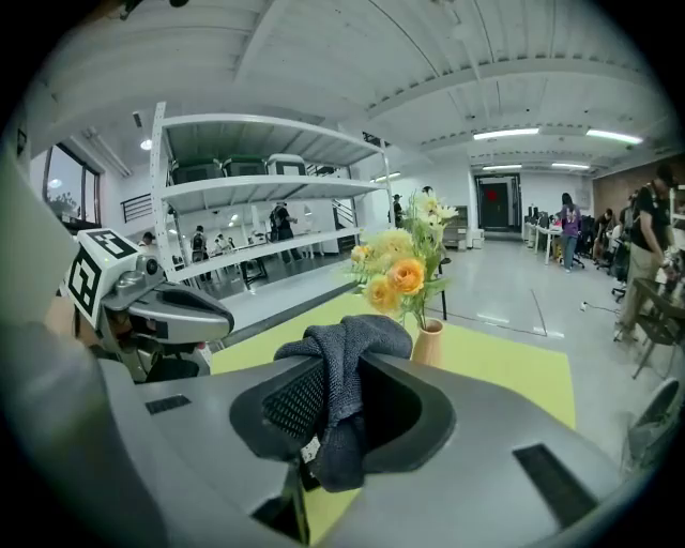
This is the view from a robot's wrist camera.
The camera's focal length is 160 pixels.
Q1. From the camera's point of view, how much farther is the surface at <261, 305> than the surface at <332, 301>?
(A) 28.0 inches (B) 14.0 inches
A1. (B)

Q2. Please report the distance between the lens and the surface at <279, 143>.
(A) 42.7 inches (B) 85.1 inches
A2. (A)

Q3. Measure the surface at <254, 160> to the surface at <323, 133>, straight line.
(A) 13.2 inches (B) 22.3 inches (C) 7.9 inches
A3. (B)

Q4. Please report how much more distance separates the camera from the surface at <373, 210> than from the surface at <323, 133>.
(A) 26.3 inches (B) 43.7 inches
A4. (B)

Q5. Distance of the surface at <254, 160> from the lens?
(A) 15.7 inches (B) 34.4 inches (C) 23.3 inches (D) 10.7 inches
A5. (B)

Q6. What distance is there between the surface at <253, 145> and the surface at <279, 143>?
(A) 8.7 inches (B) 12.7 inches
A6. (A)

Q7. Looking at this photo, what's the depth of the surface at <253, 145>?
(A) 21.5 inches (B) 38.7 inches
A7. (B)

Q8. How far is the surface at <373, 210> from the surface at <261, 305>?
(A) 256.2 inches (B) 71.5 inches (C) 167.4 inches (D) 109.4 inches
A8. (B)

